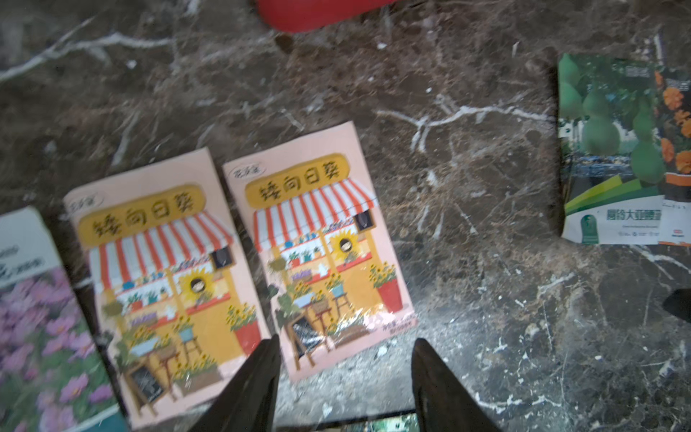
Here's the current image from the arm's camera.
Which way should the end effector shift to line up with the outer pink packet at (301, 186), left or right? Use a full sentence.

To line up with the outer pink packet at (301, 186), the gripper must shift left.

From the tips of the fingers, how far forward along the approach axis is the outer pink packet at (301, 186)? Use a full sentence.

Measured along the approach axis, the fingertips are short of the outer pink packet at (301, 186) by 12.8cm.

